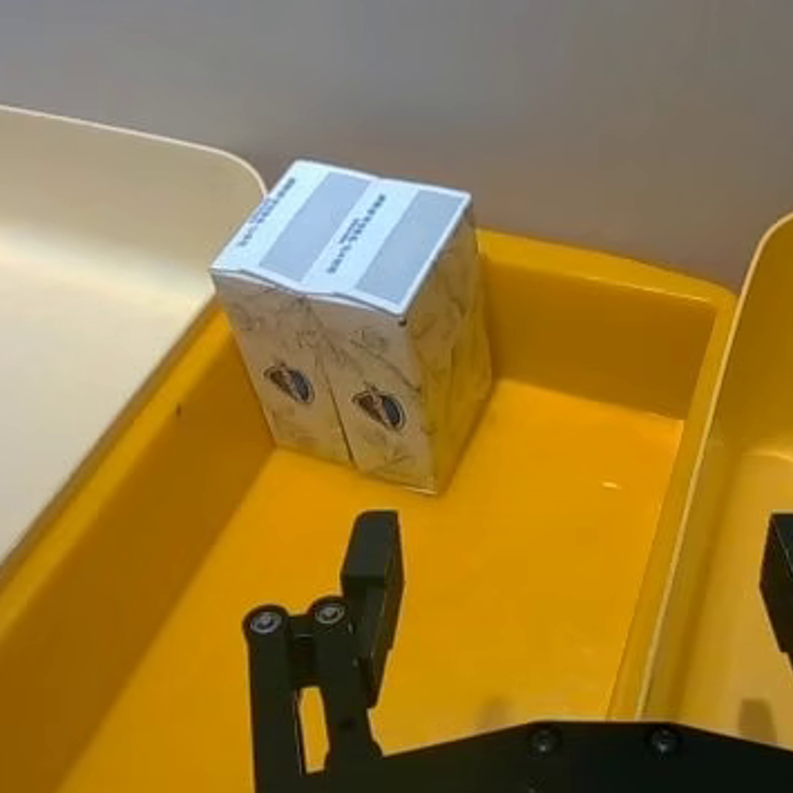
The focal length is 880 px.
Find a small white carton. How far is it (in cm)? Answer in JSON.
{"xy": [351, 282], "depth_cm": 27.1}
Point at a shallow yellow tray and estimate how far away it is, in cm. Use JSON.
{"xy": [68, 758], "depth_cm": 27.1}
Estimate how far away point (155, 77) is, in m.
0.349
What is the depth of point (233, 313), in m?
0.294
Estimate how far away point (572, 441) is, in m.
0.356
